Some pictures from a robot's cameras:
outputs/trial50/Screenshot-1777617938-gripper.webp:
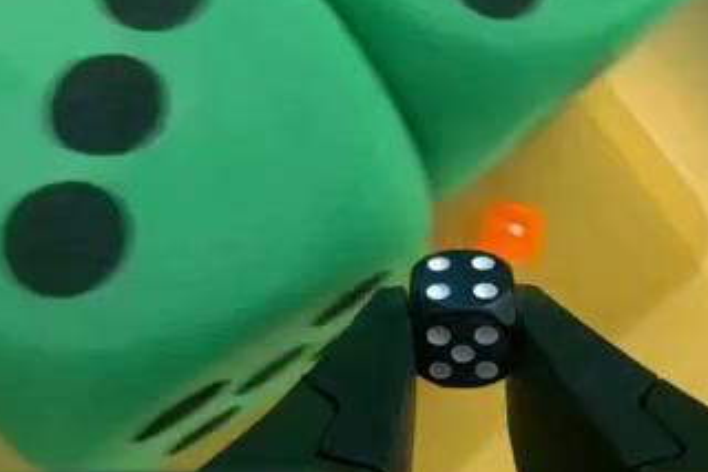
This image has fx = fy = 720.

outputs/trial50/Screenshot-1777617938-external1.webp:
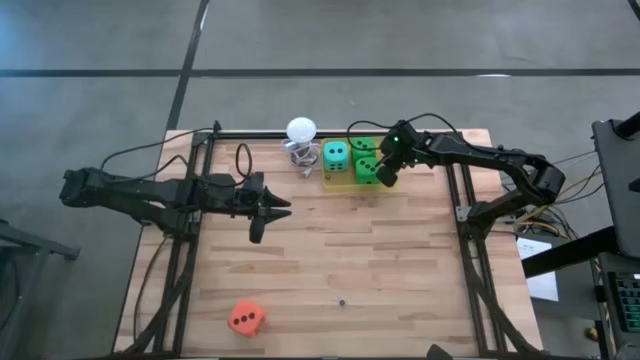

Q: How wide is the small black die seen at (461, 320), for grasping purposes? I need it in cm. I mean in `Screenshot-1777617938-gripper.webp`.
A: 1.4 cm.
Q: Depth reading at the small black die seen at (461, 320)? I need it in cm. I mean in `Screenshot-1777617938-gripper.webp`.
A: 9.6 cm.
